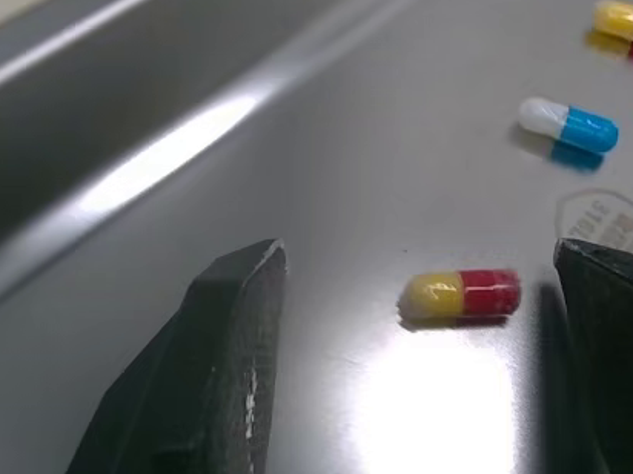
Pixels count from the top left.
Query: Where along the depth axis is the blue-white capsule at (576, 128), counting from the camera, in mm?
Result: roughly 120 millimeters
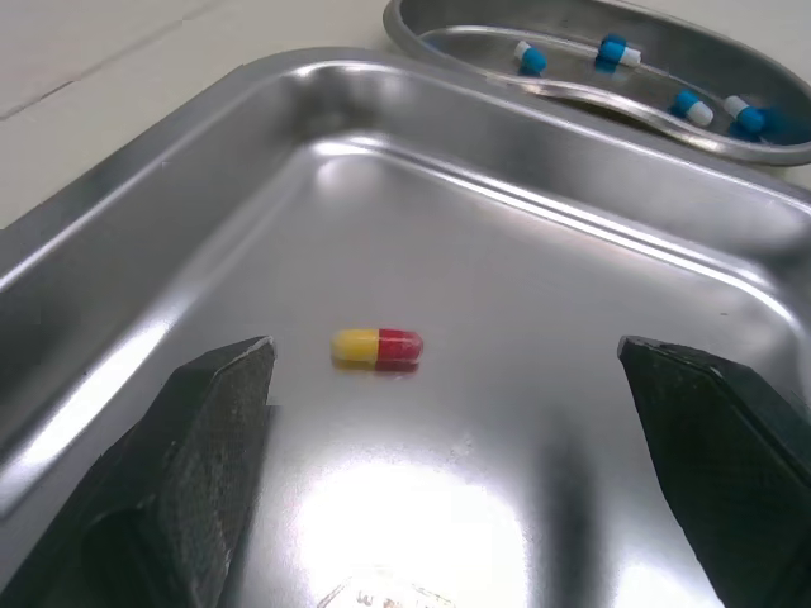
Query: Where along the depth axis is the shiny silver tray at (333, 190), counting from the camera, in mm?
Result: roughly 158 millimeters
